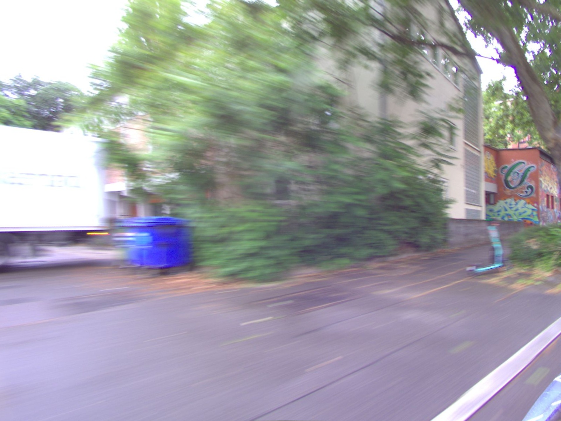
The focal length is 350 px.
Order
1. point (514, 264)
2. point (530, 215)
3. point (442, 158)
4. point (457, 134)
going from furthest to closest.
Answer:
1. point (530, 215)
2. point (457, 134)
3. point (442, 158)
4. point (514, 264)

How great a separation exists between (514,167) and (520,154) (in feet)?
2.69

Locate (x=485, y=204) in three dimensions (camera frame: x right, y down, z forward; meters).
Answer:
(15.29, -0.39, 23.71)

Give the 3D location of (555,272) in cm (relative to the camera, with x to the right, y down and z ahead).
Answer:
(633, 130, 735)

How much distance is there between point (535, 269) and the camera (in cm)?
737

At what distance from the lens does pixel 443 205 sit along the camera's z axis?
1501cm

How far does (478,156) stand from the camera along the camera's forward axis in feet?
64.4

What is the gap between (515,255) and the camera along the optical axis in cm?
859

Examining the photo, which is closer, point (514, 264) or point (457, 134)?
point (514, 264)

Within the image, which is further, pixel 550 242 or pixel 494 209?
pixel 494 209

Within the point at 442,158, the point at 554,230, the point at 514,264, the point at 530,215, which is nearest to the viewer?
the point at 514,264

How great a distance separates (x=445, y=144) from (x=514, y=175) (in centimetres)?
1129

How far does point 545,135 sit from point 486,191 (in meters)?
11.8

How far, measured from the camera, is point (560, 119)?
942cm

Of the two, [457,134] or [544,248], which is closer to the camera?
[544,248]

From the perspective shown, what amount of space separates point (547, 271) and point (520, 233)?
199 centimetres

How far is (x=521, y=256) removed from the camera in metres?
8.11

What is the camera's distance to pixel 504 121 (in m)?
24.7

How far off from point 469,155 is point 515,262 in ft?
39.0

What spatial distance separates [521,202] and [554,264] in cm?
1806

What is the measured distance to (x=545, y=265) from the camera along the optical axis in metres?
7.45

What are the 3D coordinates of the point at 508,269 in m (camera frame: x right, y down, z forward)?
(5.53, 1.31, 7.72)

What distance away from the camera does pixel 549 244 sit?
8050 millimetres
